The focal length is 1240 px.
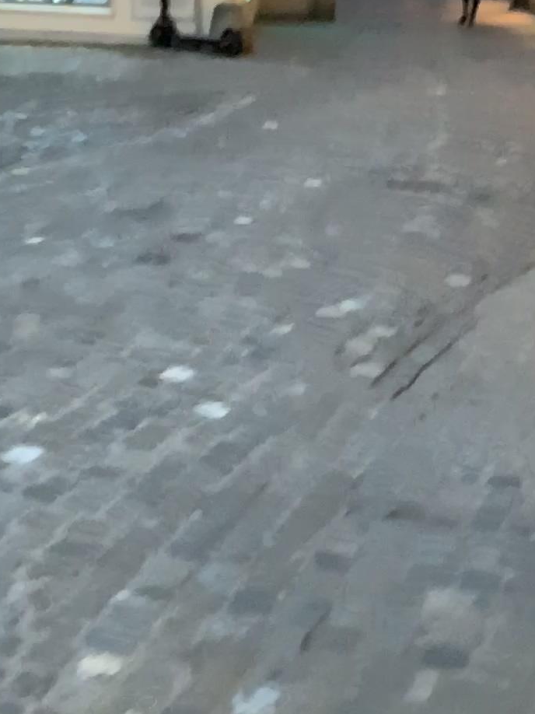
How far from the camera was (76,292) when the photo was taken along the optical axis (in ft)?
14.4

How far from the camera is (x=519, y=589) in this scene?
245 cm

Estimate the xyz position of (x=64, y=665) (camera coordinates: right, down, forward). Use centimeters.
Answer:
(-36, 55, 218)

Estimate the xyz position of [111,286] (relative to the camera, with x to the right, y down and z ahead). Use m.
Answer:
(-0.56, -0.25, 4.47)

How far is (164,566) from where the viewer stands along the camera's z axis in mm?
2549

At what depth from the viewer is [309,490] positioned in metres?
2.92

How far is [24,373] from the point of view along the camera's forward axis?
3.58 metres

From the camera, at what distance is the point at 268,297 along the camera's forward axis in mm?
4426

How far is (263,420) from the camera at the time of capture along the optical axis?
3.33 m

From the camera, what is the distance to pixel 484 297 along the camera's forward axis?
4.48 metres

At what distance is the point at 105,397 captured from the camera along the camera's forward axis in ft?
11.3
